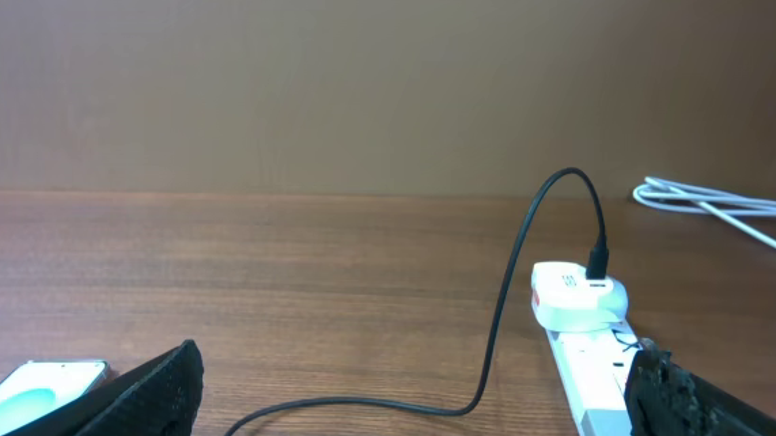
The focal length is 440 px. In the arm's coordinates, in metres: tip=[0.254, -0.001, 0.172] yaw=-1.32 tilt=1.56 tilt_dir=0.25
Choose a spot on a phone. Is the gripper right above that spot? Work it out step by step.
Phone: pixel (44, 385)
Going straight down, the gripper lands: below the image
Error right in the image: about -0.265 m
Error up in the image: about 0.155 m
Image right, in the arm's axes = (cos(yaw), sin(yaw)) = (cos(-1.32), sin(-1.32)) = (0.248, -0.969)
Image up, in the arm's axes = (-sin(yaw), cos(yaw)) = (0.969, 0.248)
Move = error right * image right + error up * image up = -0.265 * (0.248, -0.969) + 0.155 * (0.969, 0.248) = (0.084, 0.295) m
Goal = tip + move = (0.254, -0.001) + (0.084, 0.295) = (0.338, 0.294) m
Distance to move = sqrt(0.084^2 + 0.295^2) = 0.307 m
Lined up (within 0.02 m)? 0.307 >= 0.02, so no
